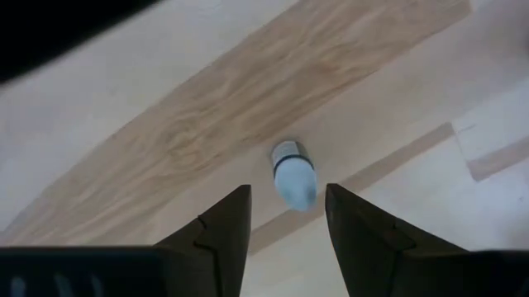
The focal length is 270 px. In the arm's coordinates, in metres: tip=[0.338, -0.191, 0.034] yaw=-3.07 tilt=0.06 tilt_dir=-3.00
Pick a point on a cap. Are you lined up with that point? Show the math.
Cap: pixel (295, 183)
Where the gripper would land: (287, 186)
Offset right in the image ≈ 0.004 m
Offset up in the image ≈ 0.001 m
Image right, in the arm's axes = (cos(yaw), sin(yaw)) = (cos(-3.07), sin(-3.07)) = (-0.997, -0.072)
Image up, in the arm's axes = (-sin(yaw), cos(yaw)) = (0.072, -0.997)
Move = offset right × image right + offset up × image up = 0.004 × (-0.997, -0.072) + 0.001 × (0.072, -0.997) = (-0.004, -0.001) m
Target = tip + move = (0.338, -0.191) + (-0.004, -0.001) = (0.334, -0.192) m
Distance to move = √((-0.004)² + (-0.001)²) = 0.004 m
Lined up (within 0.02 m)? 0.004 < 0.02, so yes
